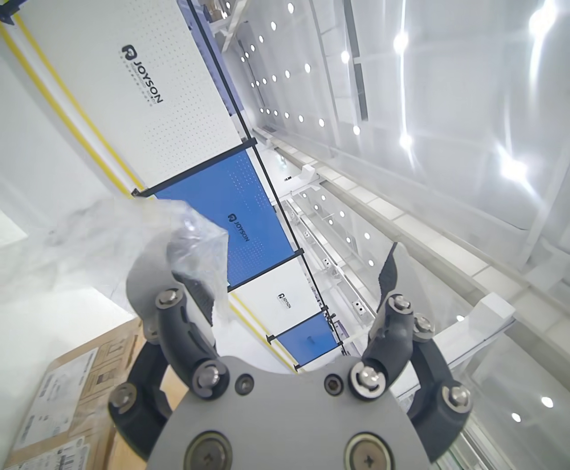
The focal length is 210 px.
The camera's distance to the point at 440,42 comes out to 14.0 ft.
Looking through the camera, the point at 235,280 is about 8.9 ft away.
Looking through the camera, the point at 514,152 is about 13.7 ft away.
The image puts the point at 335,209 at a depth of 29.5 ft.
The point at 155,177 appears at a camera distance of 6.0 ft.
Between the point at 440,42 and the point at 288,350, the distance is 23.7 ft.
